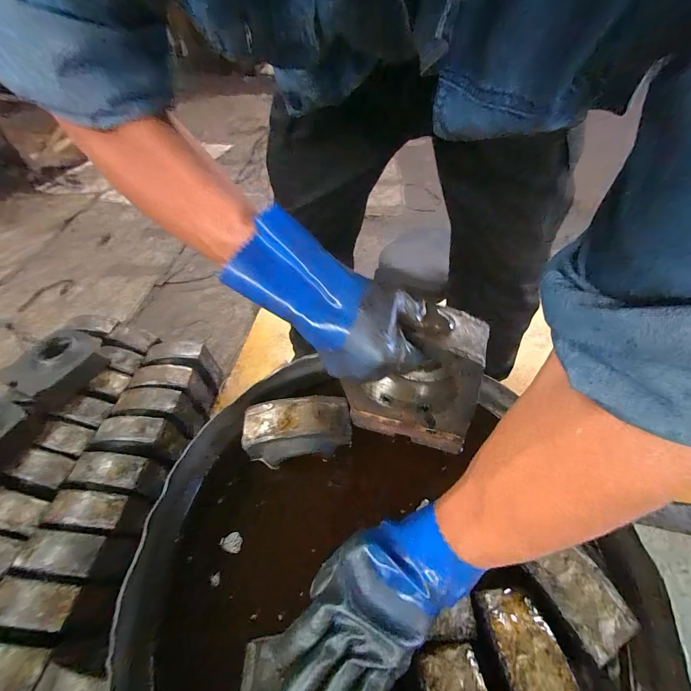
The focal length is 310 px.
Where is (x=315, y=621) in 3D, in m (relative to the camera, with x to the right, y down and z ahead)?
(-0.028, 0.263, 0.293)

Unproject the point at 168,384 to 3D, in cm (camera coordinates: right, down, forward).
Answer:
(-46.7, 10.3, 80.9)

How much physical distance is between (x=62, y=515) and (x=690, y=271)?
0.951 metres

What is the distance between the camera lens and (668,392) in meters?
0.111

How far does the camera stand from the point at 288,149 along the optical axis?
0.555 m

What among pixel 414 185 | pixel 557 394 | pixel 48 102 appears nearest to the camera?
pixel 557 394

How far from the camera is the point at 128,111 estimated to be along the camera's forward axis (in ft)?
0.730

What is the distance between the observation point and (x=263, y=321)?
116.3cm

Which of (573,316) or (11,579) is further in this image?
(11,579)

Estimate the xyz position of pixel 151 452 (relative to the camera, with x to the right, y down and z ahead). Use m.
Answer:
(-0.445, 0.246, 0.704)

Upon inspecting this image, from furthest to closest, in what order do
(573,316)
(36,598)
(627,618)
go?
1. (36,598)
2. (627,618)
3. (573,316)

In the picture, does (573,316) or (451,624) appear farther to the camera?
(451,624)

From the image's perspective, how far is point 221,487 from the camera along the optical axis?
470 millimetres

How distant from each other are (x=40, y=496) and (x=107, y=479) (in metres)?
0.153

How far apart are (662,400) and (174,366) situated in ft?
3.070

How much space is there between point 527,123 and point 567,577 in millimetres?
426

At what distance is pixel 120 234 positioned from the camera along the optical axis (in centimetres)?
185.8

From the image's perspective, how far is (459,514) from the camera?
0.240m

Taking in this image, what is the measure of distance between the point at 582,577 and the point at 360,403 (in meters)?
0.294

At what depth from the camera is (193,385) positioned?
0.855 m

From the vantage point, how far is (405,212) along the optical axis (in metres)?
1.744

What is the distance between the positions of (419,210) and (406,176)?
20.3 centimetres

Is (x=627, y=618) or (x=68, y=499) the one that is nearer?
(x=627, y=618)
